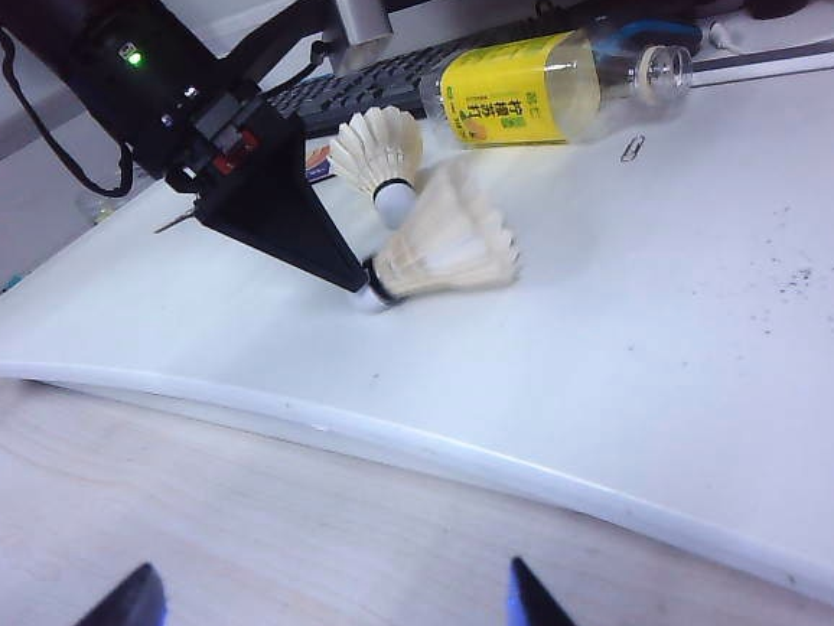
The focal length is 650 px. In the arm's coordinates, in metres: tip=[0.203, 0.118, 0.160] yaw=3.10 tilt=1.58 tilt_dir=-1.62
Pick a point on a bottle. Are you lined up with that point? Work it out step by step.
Bottle: at (537, 94)
Where the gripper would land if lowered straight down: below the picture
Offset right in the picture ≈ 0.076 m
Offset up in the picture ≈ 0.344 m
Picture right, in the arm's axes = (cos(yaw), sin(yaw)) = (cos(3.10), sin(3.10)) = (-0.999, 0.042)
Picture up, in the arm's axes = (-sin(yaw), cos(yaw)) = (-0.042, -0.999)
Move = offset right × picture right + offset up × picture up = 0.076 × (-0.999, 0.042) + 0.344 × (-0.042, -0.999) = (-0.090, -0.340) m
Goal = tip + move = (0.203, 0.118) + (-0.090, -0.340) = (0.113, -0.222) m
Length of the move = √((-0.090)² + (-0.340)²) = 0.352 m
Lined up (within 0.02 m)? 0.352 ≥ 0.02, so no
